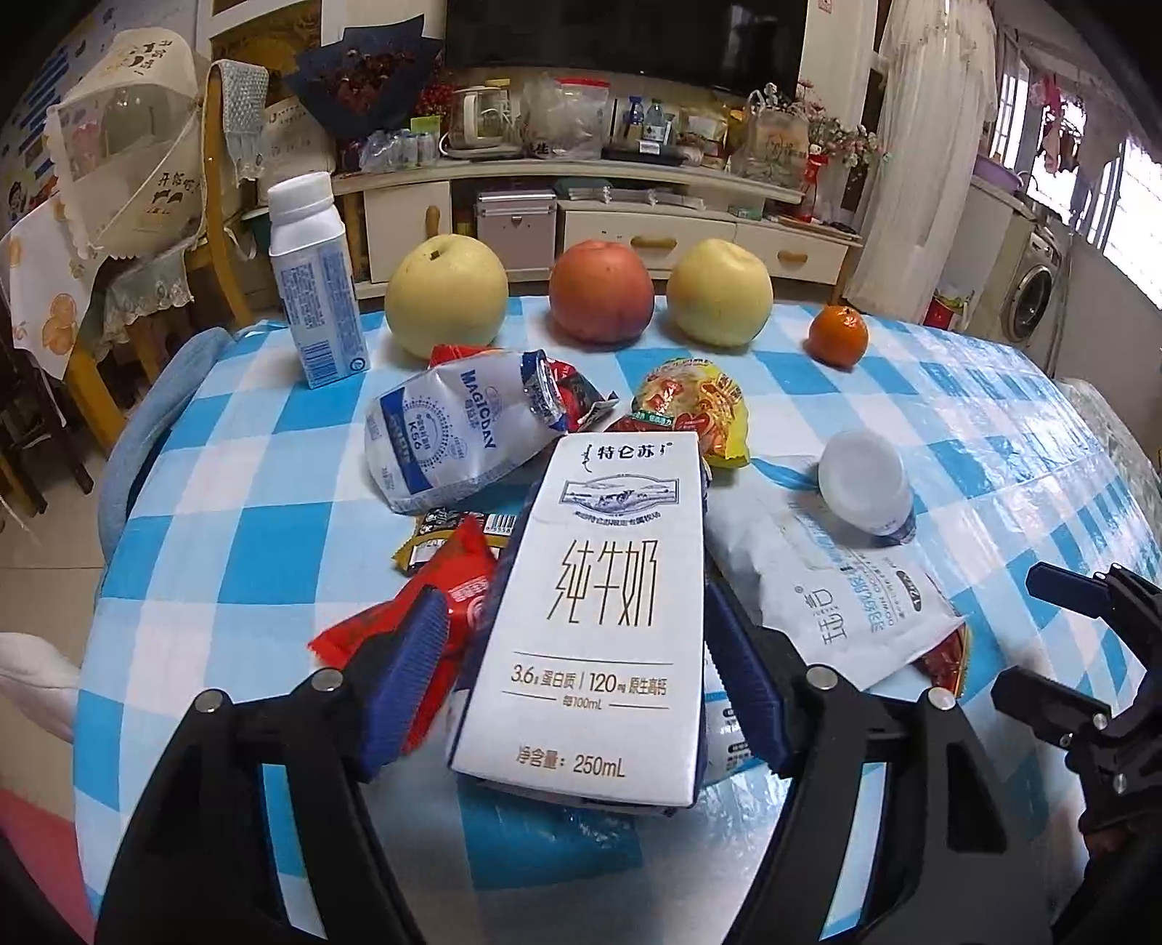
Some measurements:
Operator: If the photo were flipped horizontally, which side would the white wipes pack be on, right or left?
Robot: left
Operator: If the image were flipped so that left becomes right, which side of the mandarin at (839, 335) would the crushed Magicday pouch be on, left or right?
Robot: right
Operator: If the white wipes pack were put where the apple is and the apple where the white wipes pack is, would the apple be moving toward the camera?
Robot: yes
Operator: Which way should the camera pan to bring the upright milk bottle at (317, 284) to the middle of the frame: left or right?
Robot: left
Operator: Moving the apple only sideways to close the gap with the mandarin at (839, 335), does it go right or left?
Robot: right
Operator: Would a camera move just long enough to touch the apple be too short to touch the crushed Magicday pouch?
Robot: no
